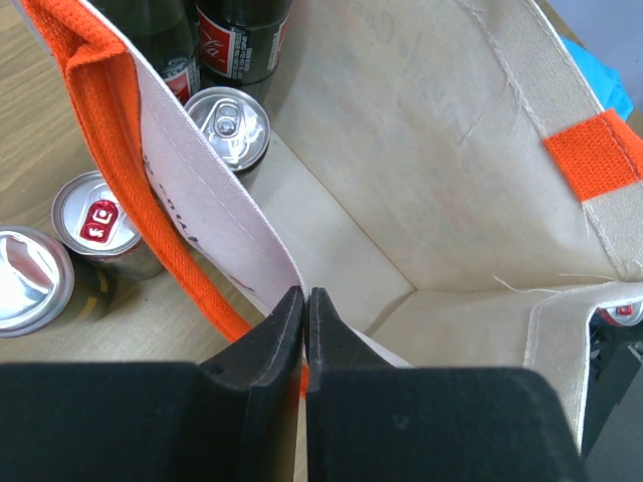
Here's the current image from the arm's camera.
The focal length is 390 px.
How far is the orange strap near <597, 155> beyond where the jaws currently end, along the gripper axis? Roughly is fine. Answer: 8 cm from the fingertips.
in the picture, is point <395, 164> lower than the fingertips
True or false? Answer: False.
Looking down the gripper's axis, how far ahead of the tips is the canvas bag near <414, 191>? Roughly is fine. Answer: 16 cm ahead.
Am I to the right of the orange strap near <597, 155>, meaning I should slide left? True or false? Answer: false
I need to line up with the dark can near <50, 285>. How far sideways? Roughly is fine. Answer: Estimate: 13 cm left.
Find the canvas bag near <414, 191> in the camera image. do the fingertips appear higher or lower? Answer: The fingertips are lower in the camera image.
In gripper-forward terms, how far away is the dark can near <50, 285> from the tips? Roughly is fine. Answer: 3 cm forward.
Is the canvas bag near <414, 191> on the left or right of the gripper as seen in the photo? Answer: Right, that's it.
